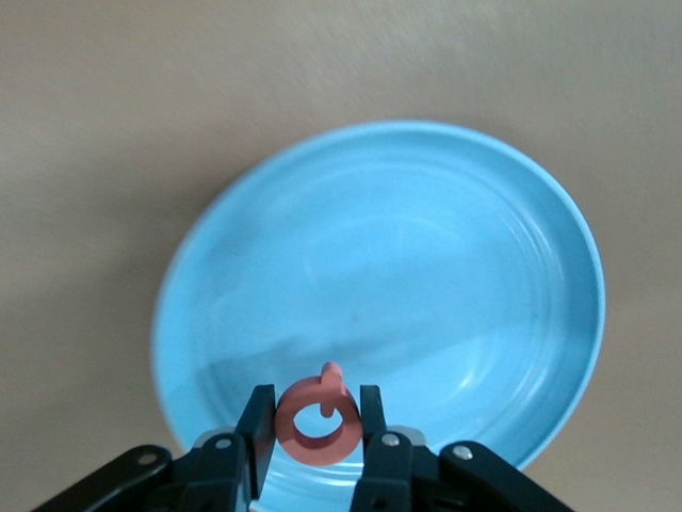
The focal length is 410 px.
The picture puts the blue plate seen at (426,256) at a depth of 18.7 cm.
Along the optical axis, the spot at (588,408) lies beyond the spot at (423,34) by 7.1 cm.
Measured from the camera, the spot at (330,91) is 16.4 cm away.
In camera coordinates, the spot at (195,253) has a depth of 15.5 cm.
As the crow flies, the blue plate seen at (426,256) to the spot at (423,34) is 9.1 cm.
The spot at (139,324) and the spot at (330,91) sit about 13.1 cm from each other.
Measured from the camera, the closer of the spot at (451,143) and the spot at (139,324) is the spot at (451,143).
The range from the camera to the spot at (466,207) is 18.0 cm.
